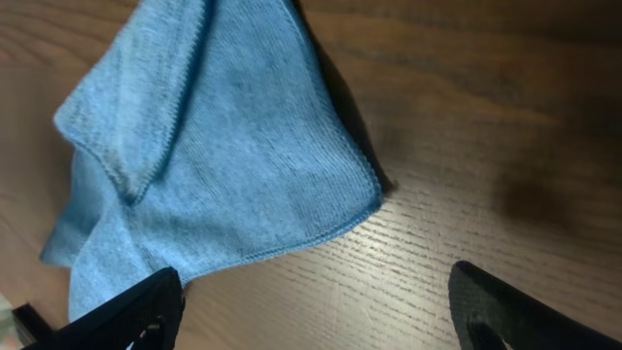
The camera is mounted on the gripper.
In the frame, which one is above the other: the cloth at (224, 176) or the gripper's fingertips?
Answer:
the cloth at (224, 176)
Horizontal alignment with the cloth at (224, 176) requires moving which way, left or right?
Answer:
left
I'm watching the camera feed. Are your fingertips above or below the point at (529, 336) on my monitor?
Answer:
above
